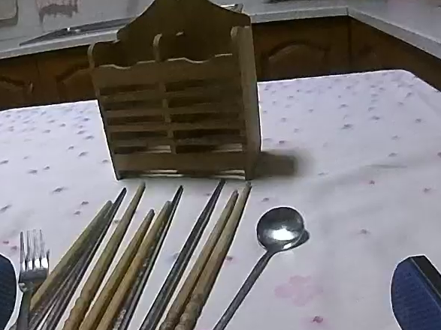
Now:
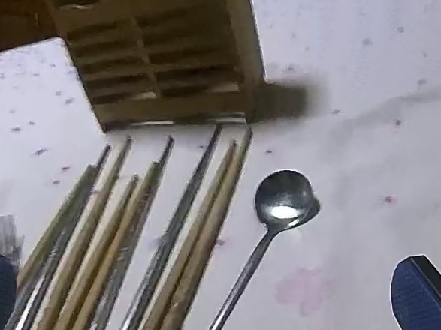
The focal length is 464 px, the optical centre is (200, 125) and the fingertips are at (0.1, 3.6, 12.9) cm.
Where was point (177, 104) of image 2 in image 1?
[188, 159]
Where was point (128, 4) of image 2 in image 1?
[159, 70]
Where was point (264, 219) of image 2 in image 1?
[264, 242]
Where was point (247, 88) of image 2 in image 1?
[249, 151]
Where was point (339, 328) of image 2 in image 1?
[329, 314]
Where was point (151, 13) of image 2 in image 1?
[178, 80]
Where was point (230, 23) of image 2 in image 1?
[242, 95]
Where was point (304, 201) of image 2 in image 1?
[299, 227]
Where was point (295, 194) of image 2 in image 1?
[291, 223]
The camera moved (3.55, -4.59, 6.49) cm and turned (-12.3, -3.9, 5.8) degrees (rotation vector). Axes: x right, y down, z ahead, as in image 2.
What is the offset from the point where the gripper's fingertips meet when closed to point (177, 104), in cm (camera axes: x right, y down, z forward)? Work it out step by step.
In image 1: (188, 159)
Lens distortion: small
With the camera's turn undone = (188, 159) rotated by (12.3, 3.9, -5.8) degrees = (218, 58)
Parallax in y = 58 - 104 = -46 px
Pixels from centre = 58 - 125 = -67 px
Depth = (focal length * move down - pixels from centre * move ahead) / parallax = (464 * (-4.59) - (-67) * 6.49) / (-46) = (-2129.76 - (-434.83)) / (-46) = -1694.93 / (-46) = 36.8 cm
Right of the camera = (x - centre x) * depth / focal length = (177 - 200) * 36.8 / 464 = -1.8 cm
Down from the camera = (y - centre y) * depth / focal length = (104 - 125) * 36.8 / 464 = -1.7 cm
Offset = (right, down, depth) - fingertips = (-1.8, -1.7, 36.8) - (0.1, 3.6, 12.9) = (-1.9, -5.3, 23.9) cm
Would the fingertips close on that exact spot? no
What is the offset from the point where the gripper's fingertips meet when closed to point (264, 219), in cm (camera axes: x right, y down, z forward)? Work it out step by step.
In image 1: (264, 242)
Lens distortion: small
With the camera's turn undone = (264, 242) rotated by (12.3, 3.9, -5.8) degrees = (301, 132)
Parallax in y = 132 - 219 = -87 px
Pixels from centre = 132 - 125 = 7 px
Depth = (focal length * move down - pixels from centre * move ahead) / parallax = (464 * (-4.59) - 7 * 6.49) / (-87) = (-2129.76 - 45.43) / (-87) = -2175.19 / (-87) = 25.0 cm
Right of the camera = (x - centre x) * depth / focal length = (264 - 200) * 25.0 / 464 = 3.4 cm
Down from the camera = (y - centre y) * depth / focal length = (219 - 125) * 25.0 / 464 = 5.1 cm
Offset = (right, down, depth) - fingertips = (3.4, 5.1, 25.0) - (0.1, 3.6, 12.9) = (3.3, 1.5, 12.1) cm
Would the fingertips close on that exact spot? no
